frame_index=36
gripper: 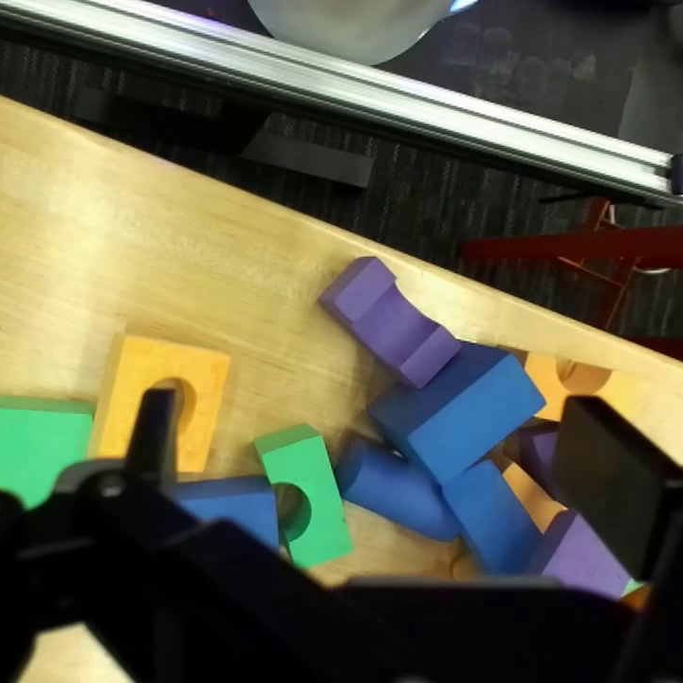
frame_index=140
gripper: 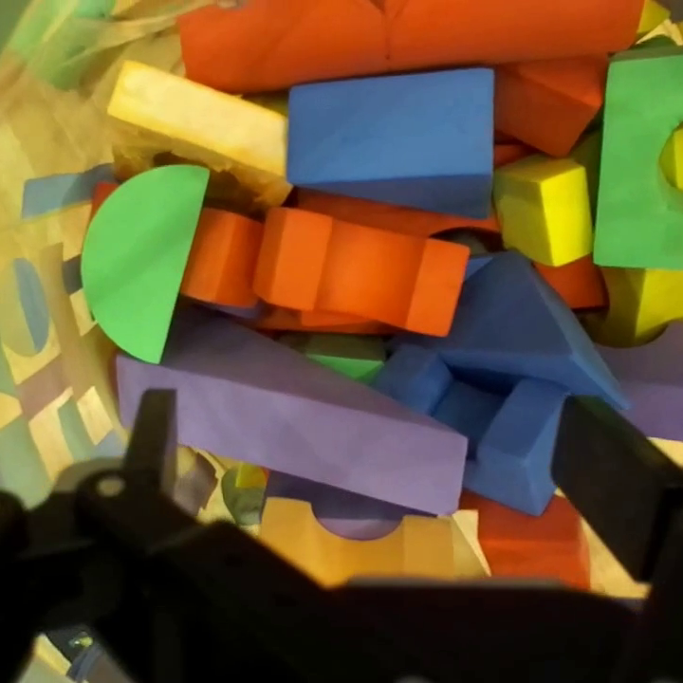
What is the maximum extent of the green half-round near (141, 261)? About 0.070 meters
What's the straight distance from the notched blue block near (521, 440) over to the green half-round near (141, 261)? About 0.158 meters
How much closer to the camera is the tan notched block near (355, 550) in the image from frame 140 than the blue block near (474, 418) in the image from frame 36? 0.082 meters
